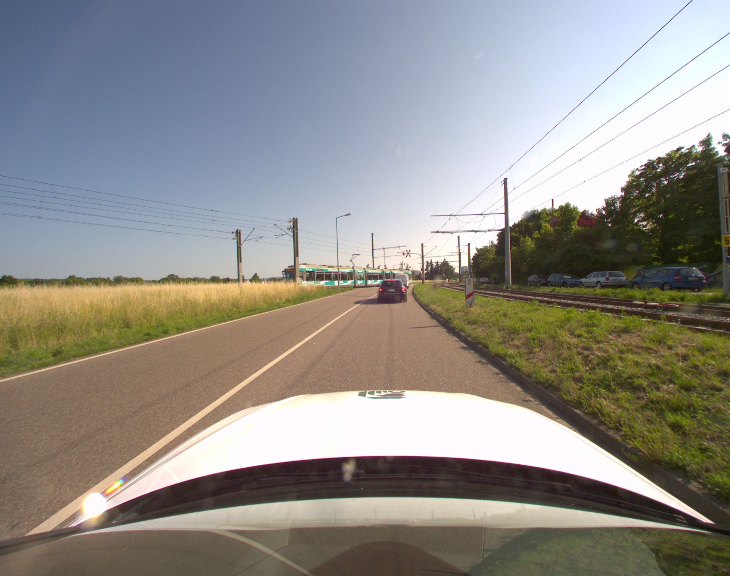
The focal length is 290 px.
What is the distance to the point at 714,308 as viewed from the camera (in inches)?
336

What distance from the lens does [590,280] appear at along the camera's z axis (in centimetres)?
2376

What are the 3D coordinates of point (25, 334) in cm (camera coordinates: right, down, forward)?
(-766, 103, 690)

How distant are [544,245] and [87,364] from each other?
131 ft

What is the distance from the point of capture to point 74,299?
10235 mm

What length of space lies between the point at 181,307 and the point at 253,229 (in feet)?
72.6

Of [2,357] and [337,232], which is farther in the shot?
[337,232]

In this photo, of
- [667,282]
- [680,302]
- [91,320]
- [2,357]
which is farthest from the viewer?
[667,282]

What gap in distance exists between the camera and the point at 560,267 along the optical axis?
3065 centimetres

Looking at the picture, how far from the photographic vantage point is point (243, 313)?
13.0 metres

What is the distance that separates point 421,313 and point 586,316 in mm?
6893

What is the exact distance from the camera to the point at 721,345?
3180 millimetres

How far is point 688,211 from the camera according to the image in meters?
25.5

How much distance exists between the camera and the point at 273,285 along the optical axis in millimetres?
22557

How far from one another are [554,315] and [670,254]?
3540cm

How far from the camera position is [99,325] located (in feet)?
28.0

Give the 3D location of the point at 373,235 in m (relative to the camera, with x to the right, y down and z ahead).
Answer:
(1.77, -10.62, 58.57)

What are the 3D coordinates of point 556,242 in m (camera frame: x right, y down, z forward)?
(22.46, -5.30, 32.65)

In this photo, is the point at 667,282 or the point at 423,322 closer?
the point at 423,322

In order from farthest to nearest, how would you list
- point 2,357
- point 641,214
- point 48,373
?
point 641,214 > point 2,357 > point 48,373

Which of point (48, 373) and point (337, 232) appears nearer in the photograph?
point (48, 373)

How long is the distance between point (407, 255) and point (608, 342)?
44.5 meters

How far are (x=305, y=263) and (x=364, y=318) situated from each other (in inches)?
1115
